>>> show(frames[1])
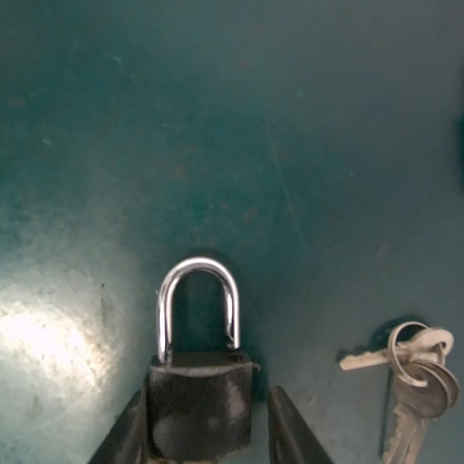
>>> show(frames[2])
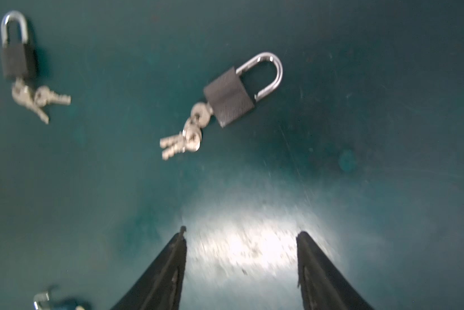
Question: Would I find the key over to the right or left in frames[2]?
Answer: Left

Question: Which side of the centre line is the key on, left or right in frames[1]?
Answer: Right

